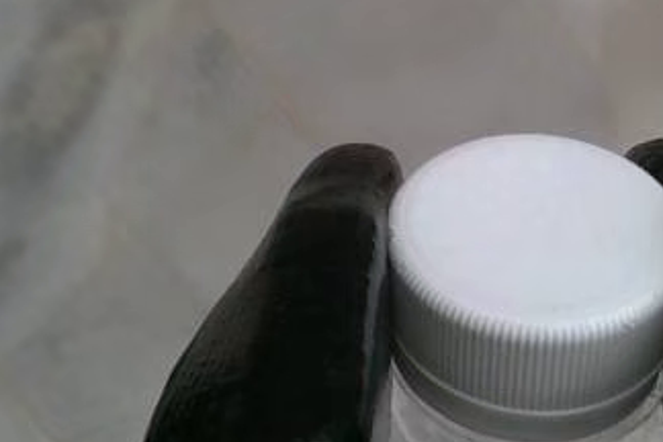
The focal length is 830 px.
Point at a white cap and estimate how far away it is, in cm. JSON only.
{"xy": [537, 248], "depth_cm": 7.5}
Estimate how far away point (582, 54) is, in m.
0.825
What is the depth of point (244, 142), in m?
0.727
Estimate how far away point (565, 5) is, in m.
0.835
